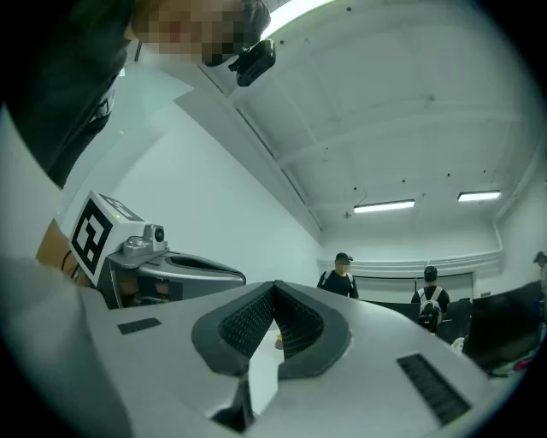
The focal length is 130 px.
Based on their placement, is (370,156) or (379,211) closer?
(370,156)

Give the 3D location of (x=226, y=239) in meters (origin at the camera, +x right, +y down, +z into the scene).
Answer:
(-0.567, 0.256, 1.449)

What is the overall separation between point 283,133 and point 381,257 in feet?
12.13

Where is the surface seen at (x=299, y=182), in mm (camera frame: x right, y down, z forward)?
(597, -848, 3044)

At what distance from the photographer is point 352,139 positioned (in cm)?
165.5

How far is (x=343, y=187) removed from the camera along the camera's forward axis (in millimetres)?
2736

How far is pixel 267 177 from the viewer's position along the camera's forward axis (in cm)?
246.7

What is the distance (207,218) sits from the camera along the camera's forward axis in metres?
1.31

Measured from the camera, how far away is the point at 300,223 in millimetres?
3146

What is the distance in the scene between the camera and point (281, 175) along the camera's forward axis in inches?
105.64

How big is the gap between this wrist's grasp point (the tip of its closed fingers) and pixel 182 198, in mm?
1402

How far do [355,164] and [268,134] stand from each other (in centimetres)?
179.5

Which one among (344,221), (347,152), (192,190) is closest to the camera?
(192,190)

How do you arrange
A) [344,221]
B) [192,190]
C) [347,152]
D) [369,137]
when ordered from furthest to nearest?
1. [344,221]
2. [347,152]
3. [369,137]
4. [192,190]

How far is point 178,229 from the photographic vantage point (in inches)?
41.65

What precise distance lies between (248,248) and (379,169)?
2764 millimetres

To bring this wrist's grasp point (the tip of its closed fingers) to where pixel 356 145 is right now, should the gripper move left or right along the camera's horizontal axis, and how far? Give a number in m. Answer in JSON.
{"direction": "right", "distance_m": 1.419}

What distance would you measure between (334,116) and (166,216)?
2.58 metres

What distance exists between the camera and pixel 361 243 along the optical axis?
3163 millimetres

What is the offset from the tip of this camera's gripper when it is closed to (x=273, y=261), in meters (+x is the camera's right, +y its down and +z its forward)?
(-0.011, 0.647, 1.877)

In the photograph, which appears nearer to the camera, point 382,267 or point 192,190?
point 192,190

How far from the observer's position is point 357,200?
8.730 feet

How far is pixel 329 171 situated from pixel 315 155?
47.6 centimetres

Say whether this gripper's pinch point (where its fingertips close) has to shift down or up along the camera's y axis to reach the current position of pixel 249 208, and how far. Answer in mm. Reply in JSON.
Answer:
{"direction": "up", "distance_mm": 182}

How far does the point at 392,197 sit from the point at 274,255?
2.95 meters

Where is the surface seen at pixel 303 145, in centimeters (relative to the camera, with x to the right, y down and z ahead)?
(55.6, -138.3, 226.8)

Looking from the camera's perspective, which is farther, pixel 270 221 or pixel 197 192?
pixel 270 221
